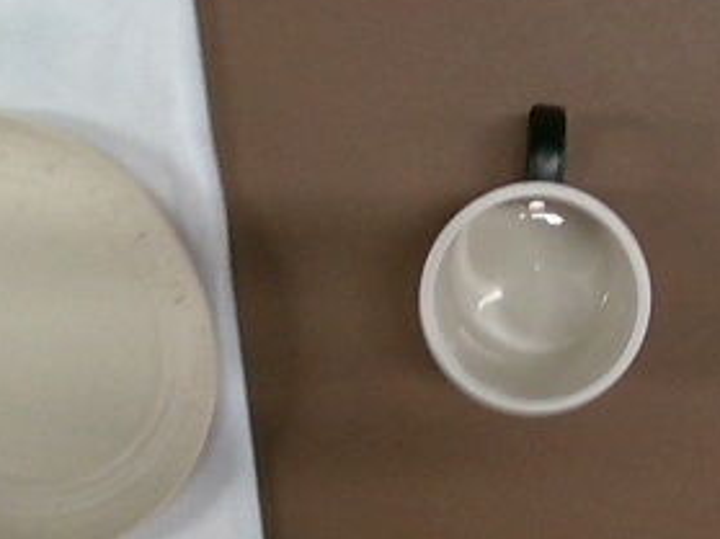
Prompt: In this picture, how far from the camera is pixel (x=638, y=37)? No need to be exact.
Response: Depth: 0.47 m.

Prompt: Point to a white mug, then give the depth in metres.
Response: (x=535, y=300), 0.49 m

